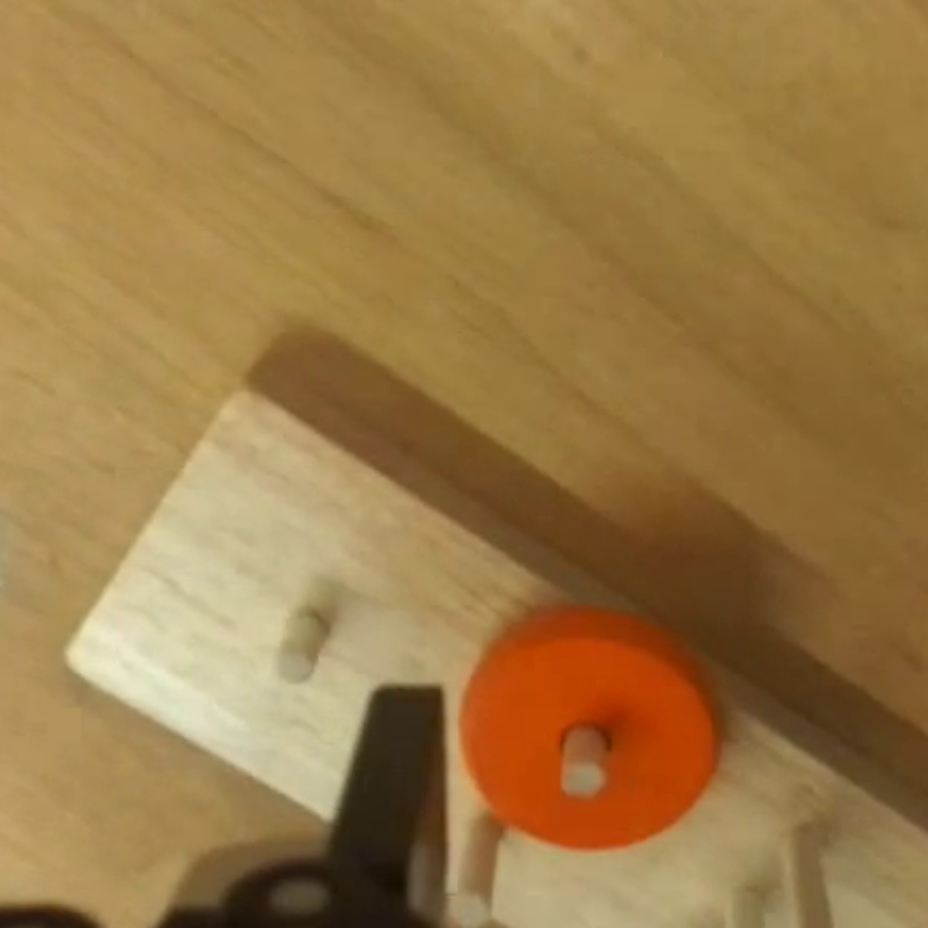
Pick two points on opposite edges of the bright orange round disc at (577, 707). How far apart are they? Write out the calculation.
True span: about 3.6 cm
Opposite edges: (561, 606), (600, 851)
Apparent span = sqrt((600 - 561)^2 + (851 - 606)^2) = 248 px
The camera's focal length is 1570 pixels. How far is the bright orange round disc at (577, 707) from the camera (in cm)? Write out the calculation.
Distance = focal length * true span / apparent span = 1570 * 3.6 / 248 = 22.8 cm
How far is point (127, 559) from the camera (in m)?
0.224
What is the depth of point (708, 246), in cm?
21.0
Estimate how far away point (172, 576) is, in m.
0.224
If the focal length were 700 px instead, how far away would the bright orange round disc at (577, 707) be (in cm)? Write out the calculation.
Distance = focal length * true span / apparent span = 700 * 3.6 / 248 = 10.2 cm
